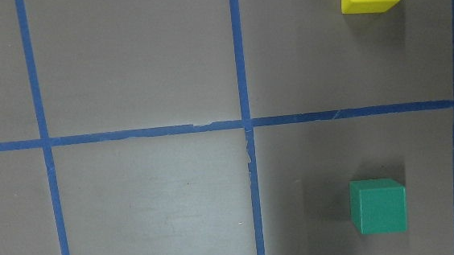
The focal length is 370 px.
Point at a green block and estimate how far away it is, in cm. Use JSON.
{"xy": [378, 199], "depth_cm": 39.5}
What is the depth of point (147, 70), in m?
0.425
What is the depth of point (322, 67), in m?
0.422
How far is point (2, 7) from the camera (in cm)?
41.6
